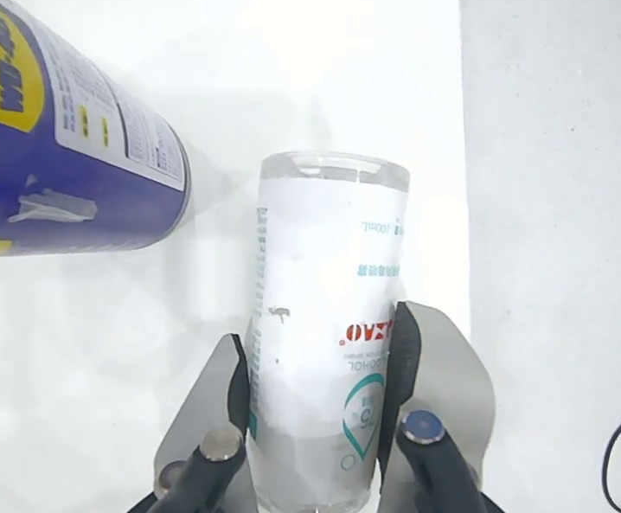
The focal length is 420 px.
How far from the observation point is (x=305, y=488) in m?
0.103

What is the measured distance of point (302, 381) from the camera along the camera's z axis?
3.96 inches

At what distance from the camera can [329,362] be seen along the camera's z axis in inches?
3.94

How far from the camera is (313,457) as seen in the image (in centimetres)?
10.1

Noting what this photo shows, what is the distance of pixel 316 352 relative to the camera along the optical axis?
100 millimetres

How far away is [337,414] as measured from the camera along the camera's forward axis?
3.97 inches

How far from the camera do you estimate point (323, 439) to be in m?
0.101
